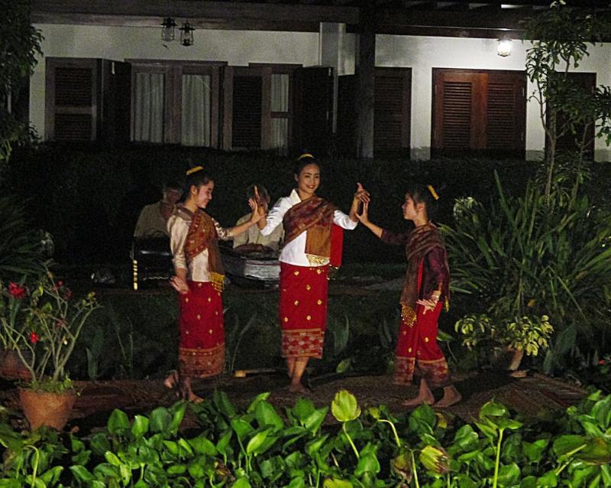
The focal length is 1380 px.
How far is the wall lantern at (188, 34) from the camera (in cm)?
1684.4
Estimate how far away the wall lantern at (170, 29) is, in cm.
1657.8
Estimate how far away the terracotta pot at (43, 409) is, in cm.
698.0
